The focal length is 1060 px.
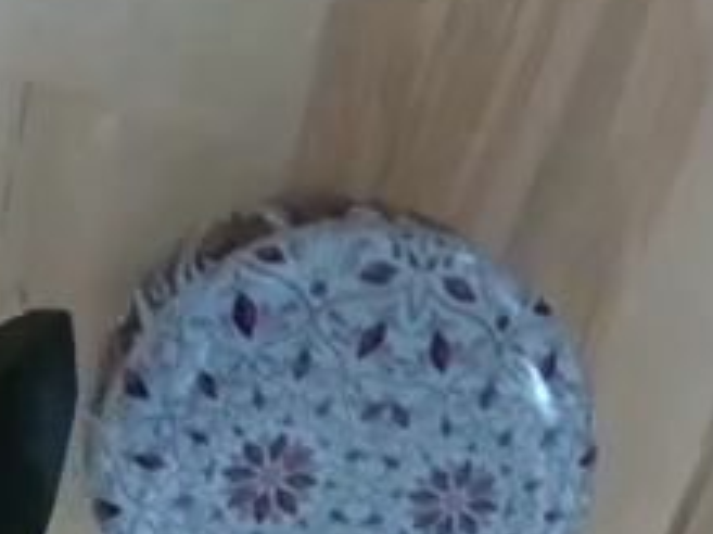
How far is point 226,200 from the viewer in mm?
151

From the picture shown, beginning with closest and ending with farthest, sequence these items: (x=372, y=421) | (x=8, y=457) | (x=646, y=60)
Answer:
(x=8, y=457)
(x=372, y=421)
(x=646, y=60)

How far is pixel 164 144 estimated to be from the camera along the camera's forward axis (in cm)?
14.7

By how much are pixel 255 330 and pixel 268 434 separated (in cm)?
1.2

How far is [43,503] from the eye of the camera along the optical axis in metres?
0.10

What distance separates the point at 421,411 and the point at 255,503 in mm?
21

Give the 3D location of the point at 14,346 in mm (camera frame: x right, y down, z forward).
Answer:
(-31, 7, 96)

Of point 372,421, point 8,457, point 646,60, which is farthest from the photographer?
point 646,60

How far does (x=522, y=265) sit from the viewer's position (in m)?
0.17

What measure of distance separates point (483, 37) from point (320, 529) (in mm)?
77

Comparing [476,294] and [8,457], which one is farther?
[476,294]

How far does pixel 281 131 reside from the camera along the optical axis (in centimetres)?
15.1

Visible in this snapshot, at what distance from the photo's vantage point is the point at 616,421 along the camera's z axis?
0.576 feet

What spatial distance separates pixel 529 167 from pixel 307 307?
6.2 centimetres

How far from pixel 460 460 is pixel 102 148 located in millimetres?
64

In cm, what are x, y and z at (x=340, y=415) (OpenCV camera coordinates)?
(-0.2, 1.6, 11.6)

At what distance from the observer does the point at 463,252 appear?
12.1cm

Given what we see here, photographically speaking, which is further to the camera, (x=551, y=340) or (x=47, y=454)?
(x=551, y=340)

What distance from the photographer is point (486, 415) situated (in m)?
0.12

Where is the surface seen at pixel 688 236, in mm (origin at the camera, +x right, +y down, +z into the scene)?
(54, -5, 173)

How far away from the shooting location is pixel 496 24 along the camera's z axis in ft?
0.51

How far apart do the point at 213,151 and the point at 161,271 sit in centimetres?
1.9
